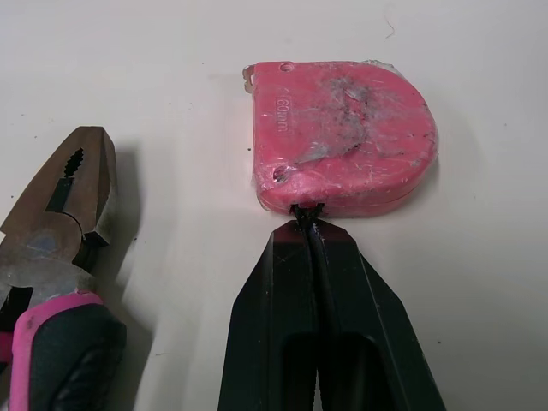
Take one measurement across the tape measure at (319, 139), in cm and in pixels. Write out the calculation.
True size ≈ 5.6 cm
Edge pixels: (253, 139), (437, 139)
Size in the image = 437 - 253 = 184 px
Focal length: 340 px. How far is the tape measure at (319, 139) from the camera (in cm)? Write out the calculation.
Depth = focal length * true size / size in the image = 340 * 5.6 / 184 = 10.3 cm
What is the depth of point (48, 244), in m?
0.084
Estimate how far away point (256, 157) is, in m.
0.099
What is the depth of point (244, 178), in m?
0.107
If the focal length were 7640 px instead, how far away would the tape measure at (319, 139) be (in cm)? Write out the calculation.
Depth = focal length * true size / size in the image = 7640 * 5.6 / 184 = 232.5 cm
